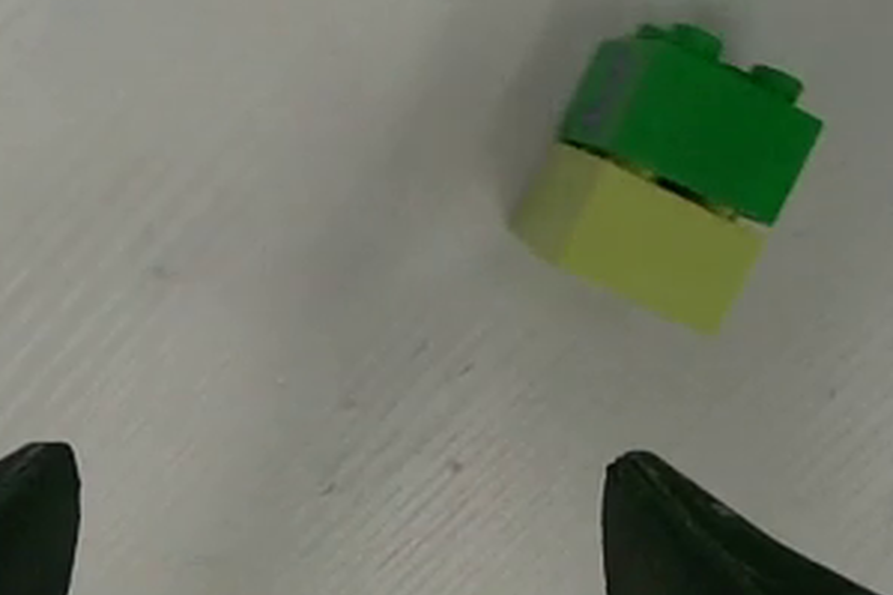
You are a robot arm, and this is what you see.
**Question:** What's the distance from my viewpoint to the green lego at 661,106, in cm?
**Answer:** 18.4

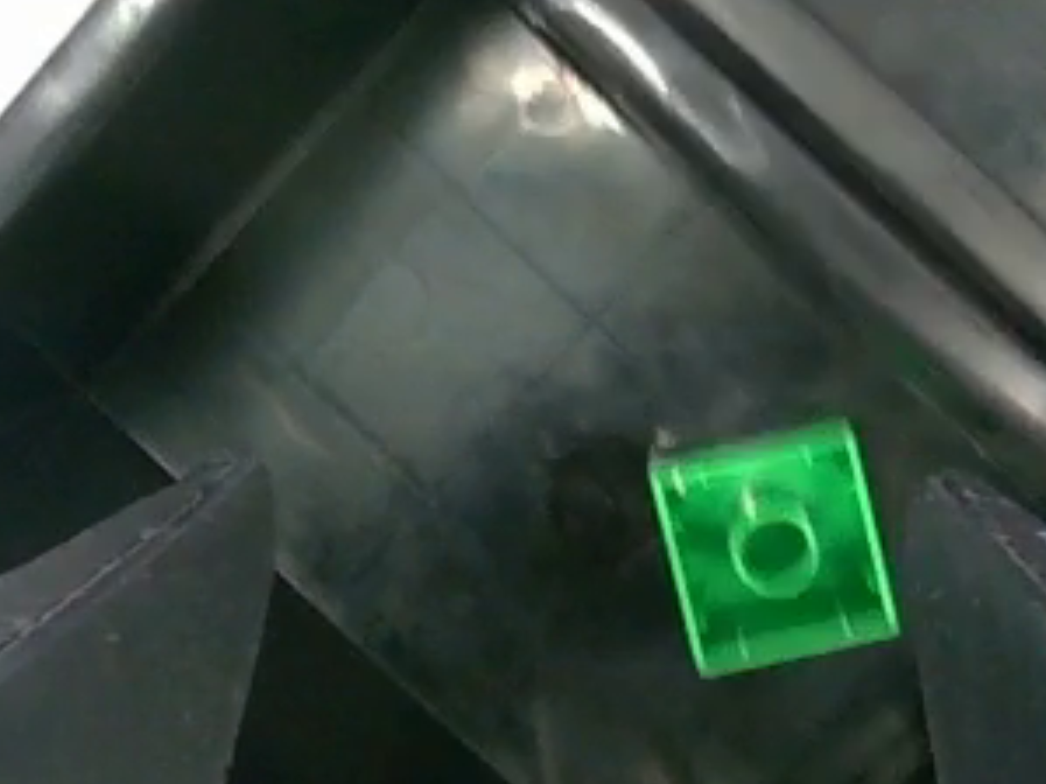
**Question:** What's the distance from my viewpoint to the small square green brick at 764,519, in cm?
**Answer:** 20.8

